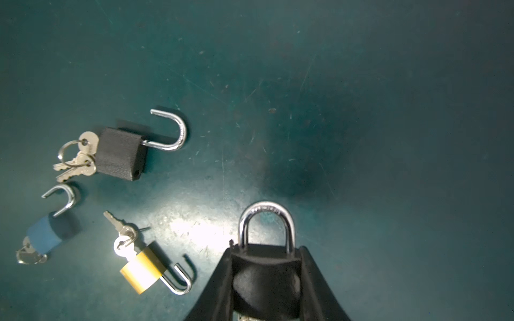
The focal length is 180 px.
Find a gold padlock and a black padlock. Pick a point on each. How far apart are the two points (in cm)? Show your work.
Gold padlock: pixel (145, 269), depth ≈ 13.9 cm
Black padlock: pixel (266, 282), depth ≈ 7.6 cm
Difference across the image ≈ 9.9 cm
Depth difference = 13.9 - 7.6 = 6.3 cm
Distance = sqrt(difference across the image^2 + depth difference^2) = sqrt(9.9^2 + 6.3^2) = 11.7 cm
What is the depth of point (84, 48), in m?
0.135
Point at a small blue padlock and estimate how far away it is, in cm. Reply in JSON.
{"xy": [52, 229], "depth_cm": 14.2}
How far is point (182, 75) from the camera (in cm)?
13.2
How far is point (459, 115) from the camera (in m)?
0.122
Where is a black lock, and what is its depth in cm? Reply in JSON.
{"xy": [122, 146], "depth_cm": 12.9}
